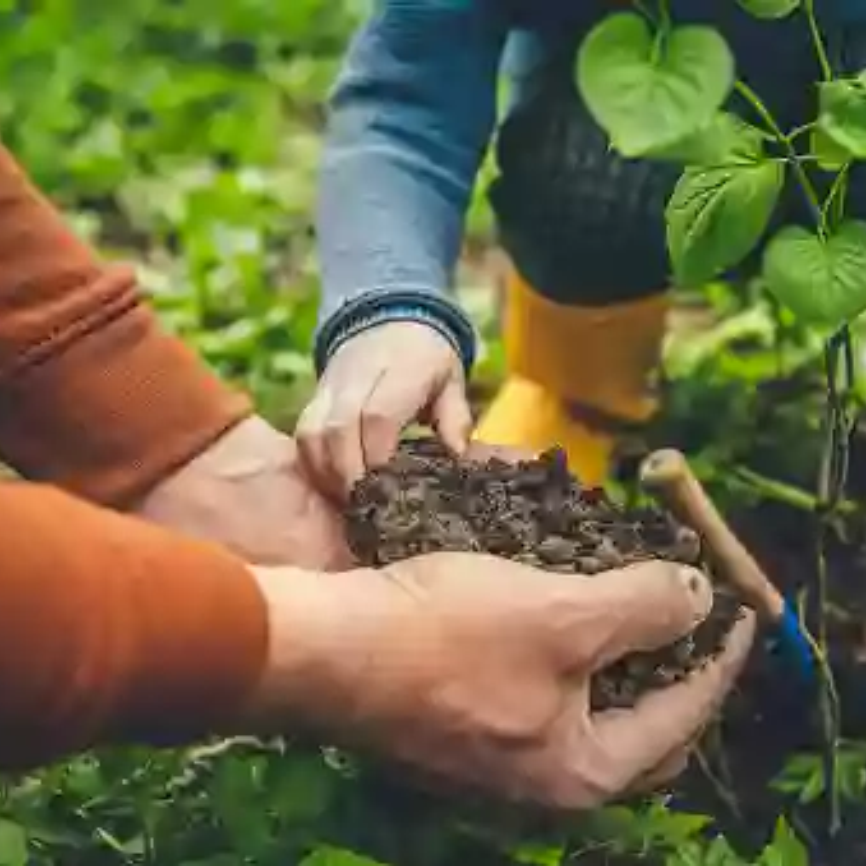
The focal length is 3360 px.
> Depth reading at the soil clump at column 530, row 537? Answer in a sentence.
The soil clump at column 530, row 537 lies at roughly 1.32 m from the camera.
> Tell me how far into the scene the blue garden tool at column 729, row 558 sits, measured from the camera. Answer in a sentence.
The z-distance from the camera to the blue garden tool at column 729, row 558 is 1.37 m.
